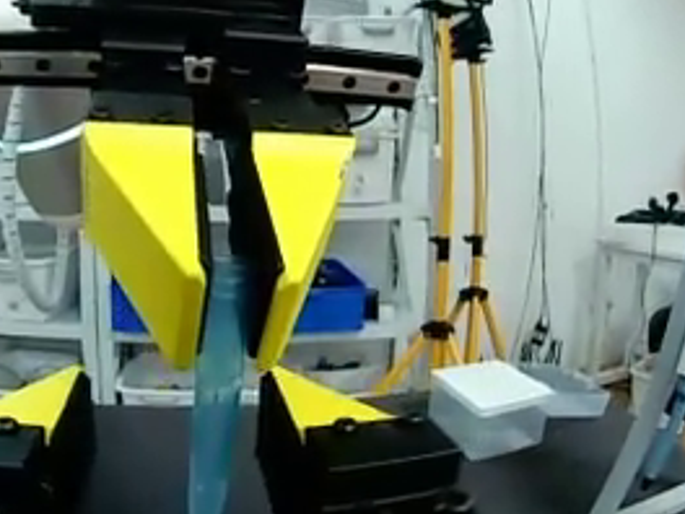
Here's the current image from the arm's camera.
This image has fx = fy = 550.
Query: Which is at less depth: the surface at (463, 276) or the surface at (470, 325)?
Result: surface at (470, 325)
Query: Looking at this photo, what's the depth of the surface at (644, 133)? (Unit: feet)
Result: 9.1
Query: For this photo, is the surface at (429, 302) or the surface at (333, 362) closer to the camera?
Result: surface at (429, 302)
Query: How far apart are the surface at (644, 133) and the surface at (463, 276) in real space, point to point? (Unit: feet)
Result: 4.7
Query: how far away is the surface at (546, 268) from the camera in this shot
(Unit: feet)
Result: 8.8
Query: Give me the depth of the surface at (507, 125). (Unit: feet)
Result: 8.3
Query: distance the surface at (546, 268) and the surface at (333, 362)
(Unit: feet)
Result: 3.9
